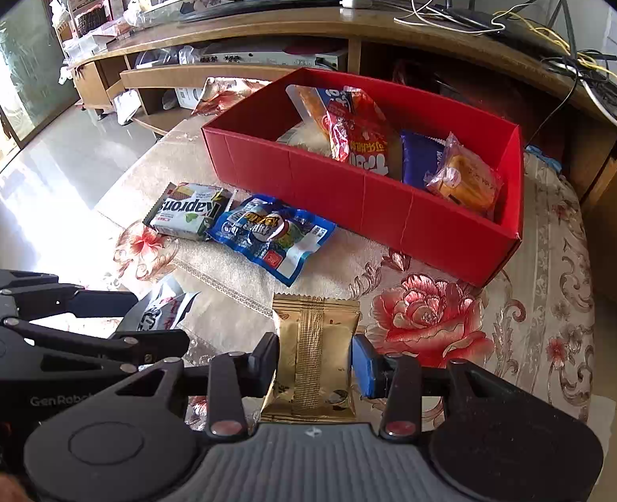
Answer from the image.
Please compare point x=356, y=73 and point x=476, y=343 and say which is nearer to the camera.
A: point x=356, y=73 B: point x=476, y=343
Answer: B: point x=476, y=343
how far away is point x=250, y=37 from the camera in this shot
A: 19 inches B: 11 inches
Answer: A: 19 inches
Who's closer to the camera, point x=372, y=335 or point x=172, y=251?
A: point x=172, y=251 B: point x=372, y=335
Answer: B: point x=372, y=335
